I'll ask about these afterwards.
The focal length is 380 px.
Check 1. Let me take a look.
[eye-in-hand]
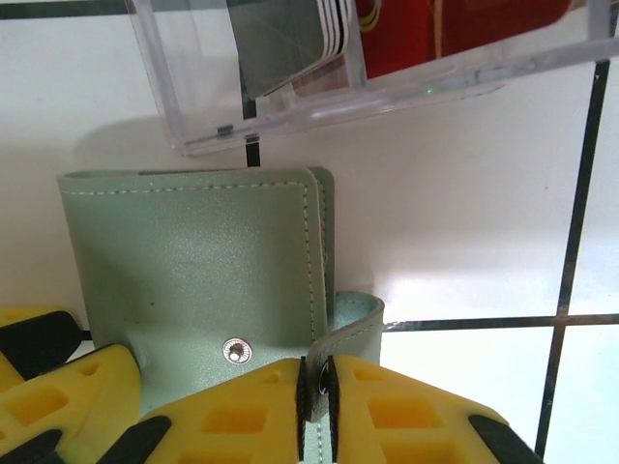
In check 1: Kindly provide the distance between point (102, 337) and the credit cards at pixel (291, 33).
4.1 inches
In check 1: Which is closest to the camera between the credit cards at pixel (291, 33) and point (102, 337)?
The credit cards at pixel (291, 33)
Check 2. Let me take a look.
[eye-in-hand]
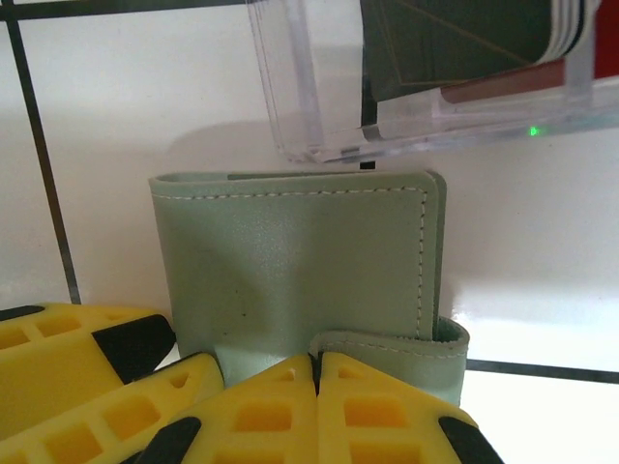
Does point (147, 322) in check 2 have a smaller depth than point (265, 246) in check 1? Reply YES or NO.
NO
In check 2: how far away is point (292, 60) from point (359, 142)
1.0 inches
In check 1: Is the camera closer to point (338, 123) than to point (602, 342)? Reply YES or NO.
YES
